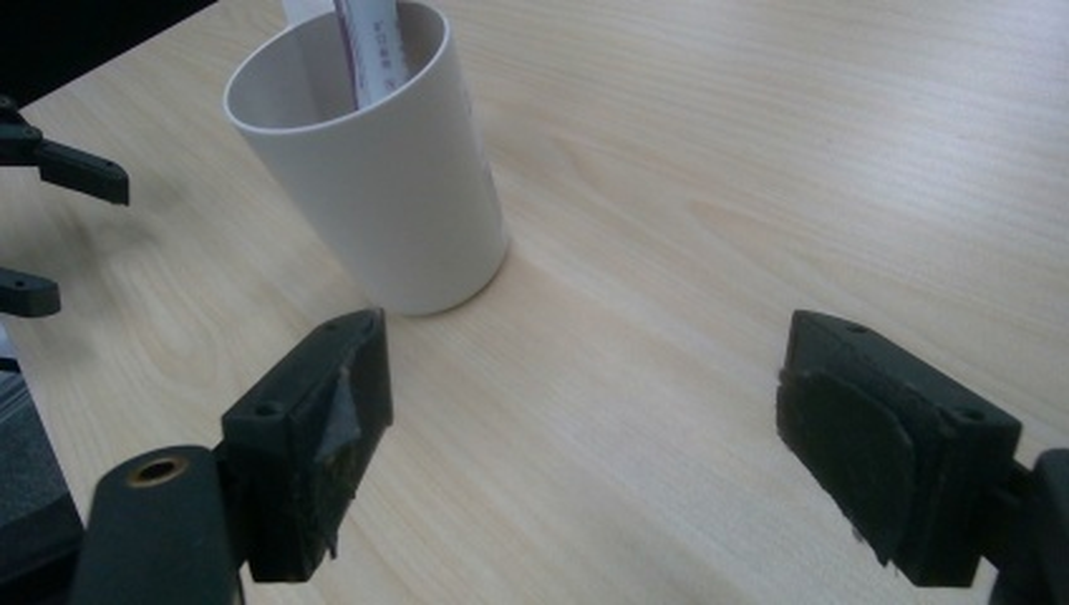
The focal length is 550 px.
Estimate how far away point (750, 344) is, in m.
0.19
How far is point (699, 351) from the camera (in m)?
0.20
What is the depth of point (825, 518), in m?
0.16
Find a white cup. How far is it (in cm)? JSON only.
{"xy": [379, 170], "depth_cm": 16.9}
